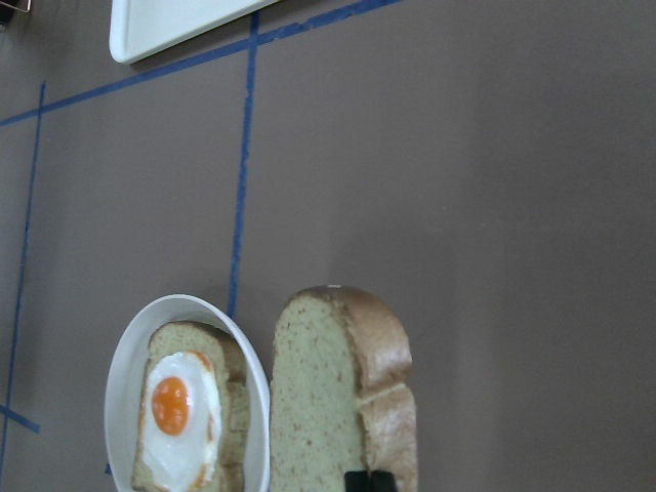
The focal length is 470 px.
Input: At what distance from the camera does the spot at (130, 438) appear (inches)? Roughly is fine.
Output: About 17in from the camera.
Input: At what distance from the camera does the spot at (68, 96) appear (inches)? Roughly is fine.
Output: Its depth is about 24in.
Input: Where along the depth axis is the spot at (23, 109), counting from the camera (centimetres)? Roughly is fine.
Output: 68cm.
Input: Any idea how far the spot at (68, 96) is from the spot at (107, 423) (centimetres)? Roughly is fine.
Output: ~41cm
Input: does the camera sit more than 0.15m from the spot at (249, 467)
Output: yes
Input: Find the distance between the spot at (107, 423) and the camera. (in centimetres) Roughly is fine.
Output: Roughly 43cm from the viewpoint.
